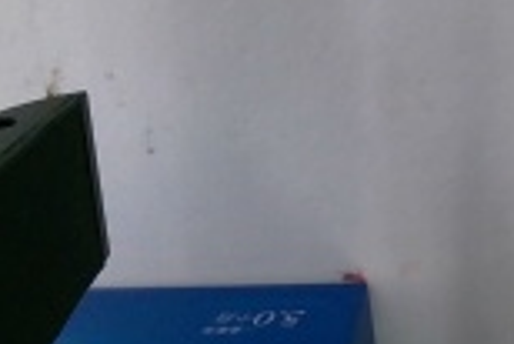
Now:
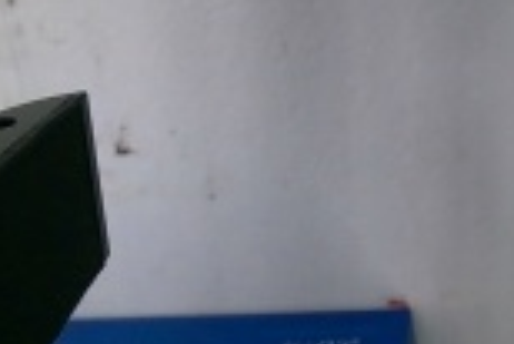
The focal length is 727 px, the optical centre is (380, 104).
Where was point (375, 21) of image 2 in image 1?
out of view
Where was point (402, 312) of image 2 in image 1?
[357, 286]
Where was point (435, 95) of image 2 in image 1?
[398, 37]
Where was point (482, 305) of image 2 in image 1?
[448, 280]
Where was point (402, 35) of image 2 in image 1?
out of view
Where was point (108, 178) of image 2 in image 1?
hidden
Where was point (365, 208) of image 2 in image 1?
[319, 166]
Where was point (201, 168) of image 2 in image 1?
[140, 118]
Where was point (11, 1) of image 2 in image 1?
out of view
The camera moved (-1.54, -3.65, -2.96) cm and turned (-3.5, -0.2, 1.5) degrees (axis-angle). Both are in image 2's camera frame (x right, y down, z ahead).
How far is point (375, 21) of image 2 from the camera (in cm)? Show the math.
In image 1: out of view, so can't triangulate
Depth ≈ 28.3 cm
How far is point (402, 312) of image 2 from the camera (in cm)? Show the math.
In image 1: (357, 286)
Lens distortion: small
Without the rotation = (357, 286) rotated by (3.5, 0.2, -1.5) degrees = (364, 240)
Disparity in y = 240 - 312 = -72 px
Pixels from centre = 240 - 104 = 136 px
Depth = (focal length * move down - pixels from centre * move ahead) / disparity = (727 * (-3.65) - 136 * (-2.96)) / (-72) = (-2653.55 - (-402.56)) / (-72) = -2250.99 / (-72) = 31.3 cm
